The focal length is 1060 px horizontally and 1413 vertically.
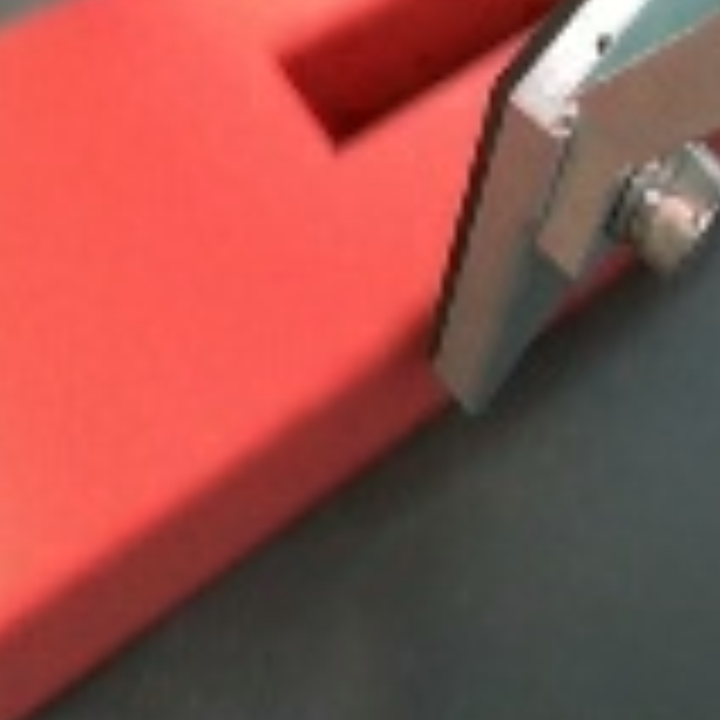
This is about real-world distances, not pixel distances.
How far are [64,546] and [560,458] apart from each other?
78 mm

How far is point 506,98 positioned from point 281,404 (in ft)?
0.122

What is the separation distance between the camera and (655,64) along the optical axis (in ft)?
0.365

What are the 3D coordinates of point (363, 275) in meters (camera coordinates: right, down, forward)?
(0.000, -0.008, 0.139)

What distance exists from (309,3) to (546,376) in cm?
5.6

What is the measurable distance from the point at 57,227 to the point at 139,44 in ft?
0.092

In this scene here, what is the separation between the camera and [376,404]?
14.4cm

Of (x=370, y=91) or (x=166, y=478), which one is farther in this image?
(x=370, y=91)

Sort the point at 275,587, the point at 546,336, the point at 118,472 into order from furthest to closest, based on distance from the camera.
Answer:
1. the point at 546,336
2. the point at 275,587
3. the point at 118,472

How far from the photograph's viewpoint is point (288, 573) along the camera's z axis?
14.6 cm

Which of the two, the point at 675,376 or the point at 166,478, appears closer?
the point at 166,478

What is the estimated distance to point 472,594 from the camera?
0.151 m

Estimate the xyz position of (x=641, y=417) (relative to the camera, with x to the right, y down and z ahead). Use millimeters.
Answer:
(41, 6, 169)

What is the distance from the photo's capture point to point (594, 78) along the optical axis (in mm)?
118

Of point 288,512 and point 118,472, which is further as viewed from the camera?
point 288,512

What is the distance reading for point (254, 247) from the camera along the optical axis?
13.8cm

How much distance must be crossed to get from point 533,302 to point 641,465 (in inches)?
1.31

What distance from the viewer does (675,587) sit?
0.516 ft

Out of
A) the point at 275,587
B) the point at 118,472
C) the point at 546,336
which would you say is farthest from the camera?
the point at 546,336

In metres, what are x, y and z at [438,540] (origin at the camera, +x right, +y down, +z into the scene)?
(0.010, 0.019, 0.153)

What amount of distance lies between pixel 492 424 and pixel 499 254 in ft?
0.106

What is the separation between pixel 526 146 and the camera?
12.4 cm

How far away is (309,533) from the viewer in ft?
0.490
